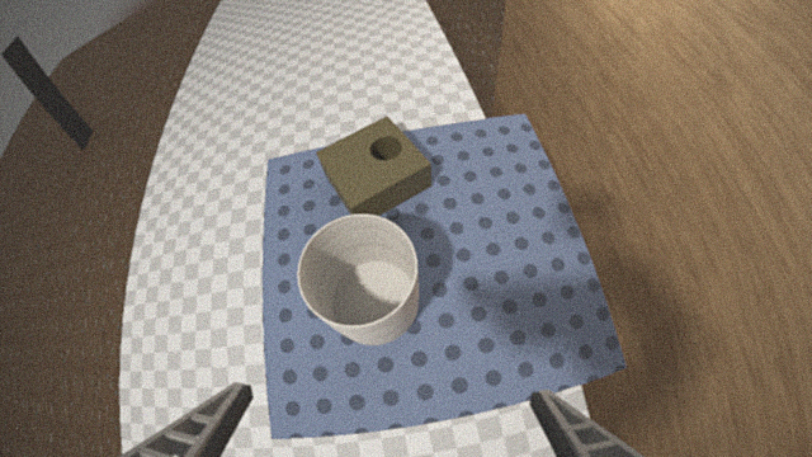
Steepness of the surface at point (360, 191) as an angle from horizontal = 0 deg
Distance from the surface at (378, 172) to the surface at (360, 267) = 4.0in
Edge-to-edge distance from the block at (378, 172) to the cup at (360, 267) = 1.6in
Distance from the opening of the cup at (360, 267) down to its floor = 3.5in
